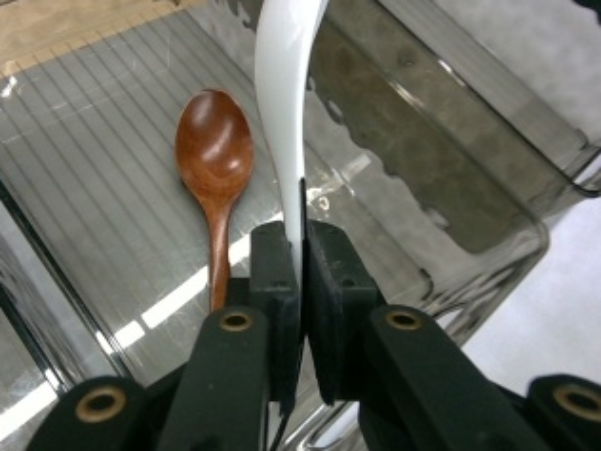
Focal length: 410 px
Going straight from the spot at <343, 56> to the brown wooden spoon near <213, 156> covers 0.079 meters.
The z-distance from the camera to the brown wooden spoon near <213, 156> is 0.207 meters.
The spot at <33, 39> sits 0.222 meters from the camera.
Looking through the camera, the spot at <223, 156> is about 0.209 meters away.
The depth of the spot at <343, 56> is 0.196 meters.
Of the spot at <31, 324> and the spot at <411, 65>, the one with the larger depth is the spot at <411, 65>.
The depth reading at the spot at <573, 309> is 0.255 meters.
